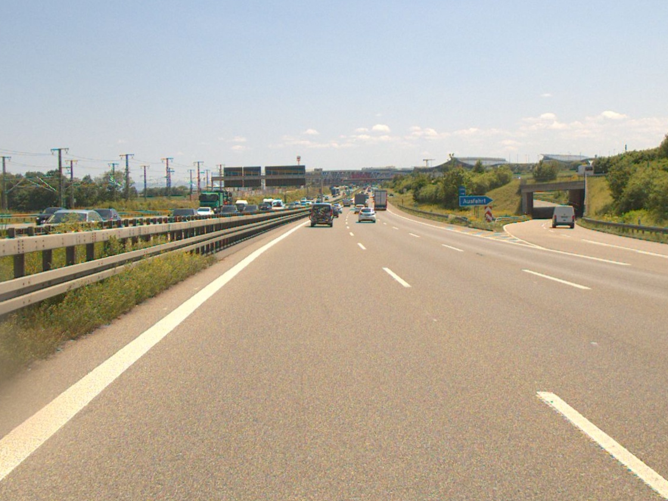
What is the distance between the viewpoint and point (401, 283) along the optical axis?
20.3 metres

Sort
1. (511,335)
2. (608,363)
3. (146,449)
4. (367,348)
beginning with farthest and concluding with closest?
(511,335), (367,348), (608,363), (146,449)

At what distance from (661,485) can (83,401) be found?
4351 millimetres

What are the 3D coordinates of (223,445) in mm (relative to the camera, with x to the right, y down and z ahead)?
(-718, 1208, 6321)

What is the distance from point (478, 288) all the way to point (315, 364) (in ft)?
34.2

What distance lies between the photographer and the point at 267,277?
858 inches

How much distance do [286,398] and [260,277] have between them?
13892 mm

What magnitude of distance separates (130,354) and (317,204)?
214 feet

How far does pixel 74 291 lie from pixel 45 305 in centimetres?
124

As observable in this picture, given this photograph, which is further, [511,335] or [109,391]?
[511,335]

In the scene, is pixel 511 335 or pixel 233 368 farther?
pixel 511 335

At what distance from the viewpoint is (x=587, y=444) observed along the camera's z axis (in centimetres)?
657

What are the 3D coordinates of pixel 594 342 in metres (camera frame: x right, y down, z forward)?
(3.11, 1.04, 11.59)

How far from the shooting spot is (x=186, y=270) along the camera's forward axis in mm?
20709

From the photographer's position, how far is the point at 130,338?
11.4 m

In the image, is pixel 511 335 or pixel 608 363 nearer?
pixel 608 363

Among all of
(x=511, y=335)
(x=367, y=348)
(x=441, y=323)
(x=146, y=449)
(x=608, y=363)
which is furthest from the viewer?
(x=441, y=323)

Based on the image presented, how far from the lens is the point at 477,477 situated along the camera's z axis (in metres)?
5.62

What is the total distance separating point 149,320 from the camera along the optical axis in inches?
525

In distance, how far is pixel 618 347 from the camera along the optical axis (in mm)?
11188

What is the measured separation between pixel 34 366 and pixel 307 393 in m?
2.87

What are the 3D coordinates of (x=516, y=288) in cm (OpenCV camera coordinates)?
(368, 72, 1945)

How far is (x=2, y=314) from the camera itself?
386 inches
